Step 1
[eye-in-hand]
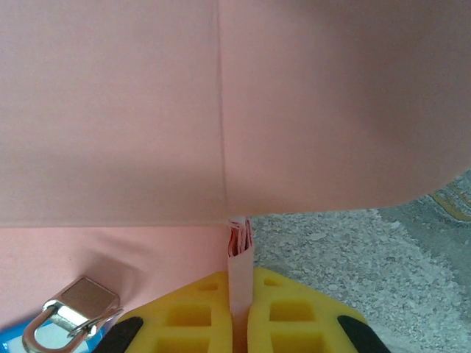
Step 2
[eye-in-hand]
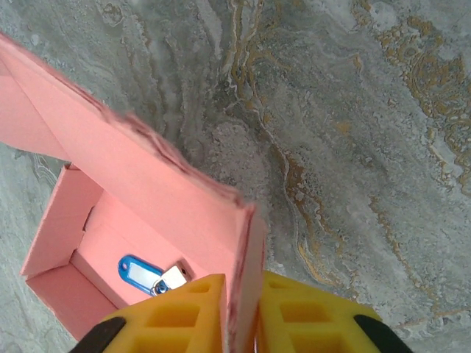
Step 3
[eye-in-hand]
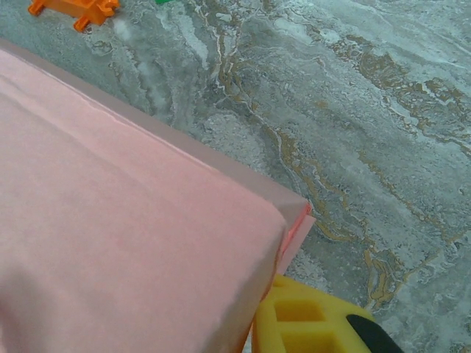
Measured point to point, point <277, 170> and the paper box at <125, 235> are 13.2 cm apart.
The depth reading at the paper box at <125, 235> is 8.1 cm.
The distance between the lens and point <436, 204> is 17.4 cm.
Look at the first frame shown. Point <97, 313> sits 9.7 cm from the camera.
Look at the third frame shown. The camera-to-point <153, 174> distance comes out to 9.2 cm.
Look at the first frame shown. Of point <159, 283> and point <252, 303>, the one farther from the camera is point <159, 283>.
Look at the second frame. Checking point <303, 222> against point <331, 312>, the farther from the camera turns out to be point <303, 222>.
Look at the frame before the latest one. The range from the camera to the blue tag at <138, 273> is 23.1 cm.
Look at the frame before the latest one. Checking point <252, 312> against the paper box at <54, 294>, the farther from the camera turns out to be the paper box at <54, 294>.
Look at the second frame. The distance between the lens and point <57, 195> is 20.7 cm.
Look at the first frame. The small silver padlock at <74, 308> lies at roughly 9.4 cm from the camera.
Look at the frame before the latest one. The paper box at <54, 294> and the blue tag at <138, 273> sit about 7.2 cm from each other.
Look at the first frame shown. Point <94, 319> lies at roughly 9.4 cm from the camera.
